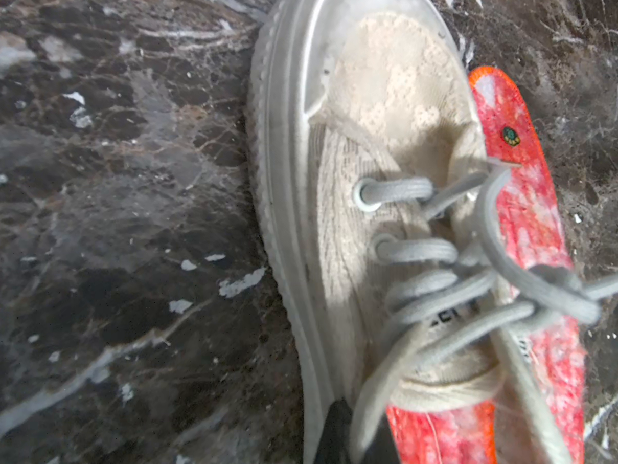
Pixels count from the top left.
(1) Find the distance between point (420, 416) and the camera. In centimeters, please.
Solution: 9.9 centimeters
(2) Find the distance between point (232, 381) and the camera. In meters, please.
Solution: 0.129 meters
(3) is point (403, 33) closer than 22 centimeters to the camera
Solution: yep
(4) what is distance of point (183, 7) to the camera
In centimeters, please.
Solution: 14.3 centimeters
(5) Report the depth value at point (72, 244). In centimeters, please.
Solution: 11.8 centimeters
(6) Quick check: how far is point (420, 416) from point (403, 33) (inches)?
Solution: 4.7 inches
